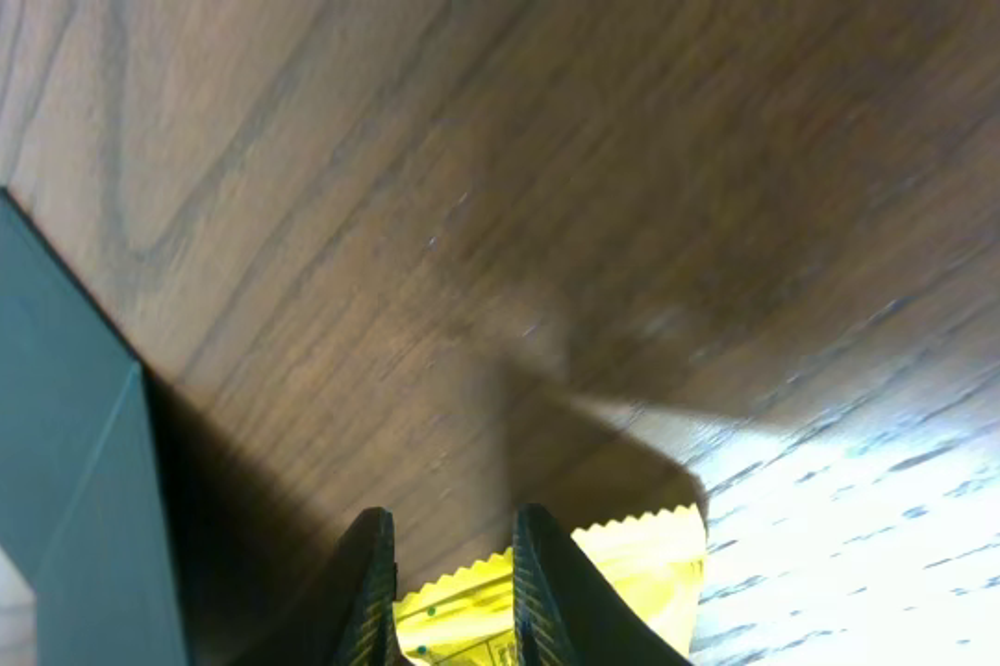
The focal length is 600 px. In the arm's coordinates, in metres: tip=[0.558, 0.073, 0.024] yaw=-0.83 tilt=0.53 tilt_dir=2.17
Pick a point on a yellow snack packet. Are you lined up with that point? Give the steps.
Yellow snack packet: at (647, 552)
Spot straight below the gripper: (527, 455)
Offset right in the image ≈ 0.027 m
Offset up in the image ≈ -0.008 m
Image right, in the arm's axes = (cos(yaw), sin(yaw)) = (cos(-0.83), sin(-0.83)) = (0.675, -0.738)
Image up, in the arm's axes = (-sin(yaw), cos(yaw)) = (0.738, 0.675)
Move = offset right · image right + offset up · image up = 0.027 · (0.675, -0.738) + (-0.008) · (0.738, 0.675) = (0.012, -0.025) m
Target = tip + move = (0.558, 0.073) + (0.012, -0.025) = (0.570, 0.048) m
Distance to move = √(0.012² + (-0.025)²) = 0.028 m
Lined up (within 0.02 m)? 0.028 ≥ 0.02, so no
